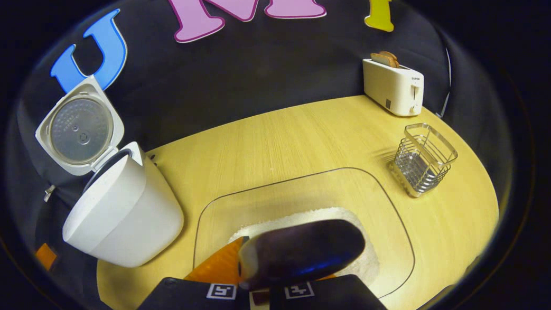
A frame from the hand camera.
Between point (385, 225) and the counter located at (284, 141), the lens is nearest to point (385, 225).
The distance between the camera and point (364, 111) comes out to 18.8 in.
From where the picture was taken, point (257, 217) is about 11.1 in away.
Seen from the camera, of point (227, 78) and point (272, 88) the further one is point (272, 88).
Along the camera's viewing axis, point (394, 125) is 15.8 in out.
The distance between the camera and point (235, 188) comes out to 13.8 in.
A string stretched from the counter located at (284, 141) to point (235, 188) would measure 7.3 in.
